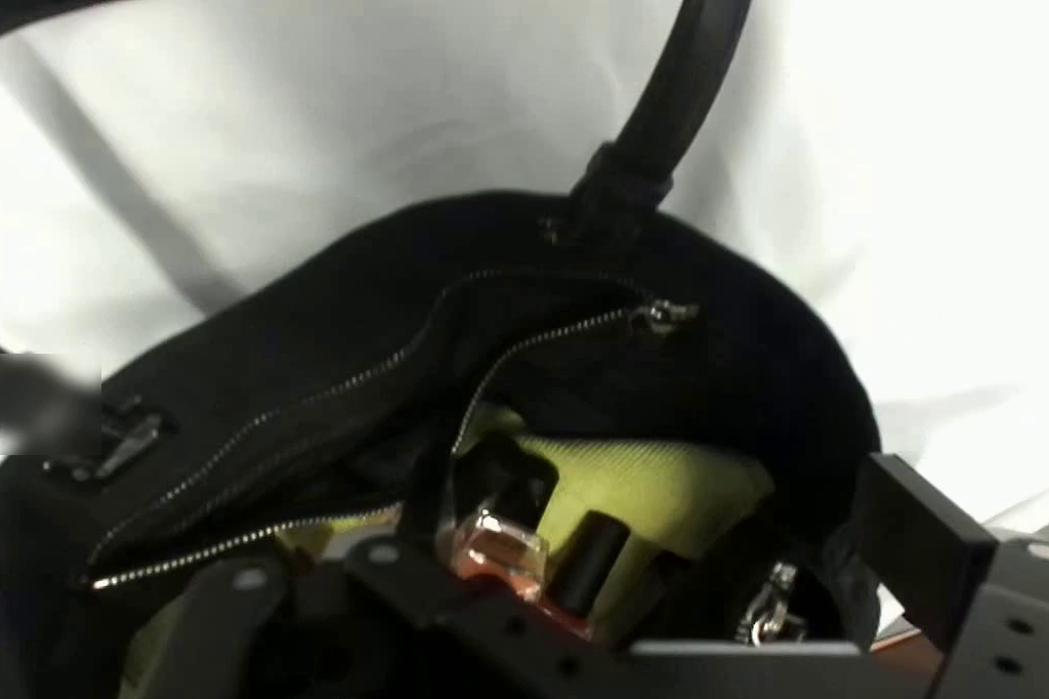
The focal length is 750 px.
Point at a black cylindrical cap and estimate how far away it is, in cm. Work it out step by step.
Location: (599, 534)
Opposite edges: (563, 608), (611, 517)
Apparent size = √((611 − 563)² + (608 − 517)²) = 103 px
Real size ≈ 3.9 cm
Distance from the camera = focal length × real size ÷ apparent size = 750 × 3.9 ÷ 103 = 28.4 cm
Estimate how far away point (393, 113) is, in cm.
24.6
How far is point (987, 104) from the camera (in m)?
0.266
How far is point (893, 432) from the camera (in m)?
0.320
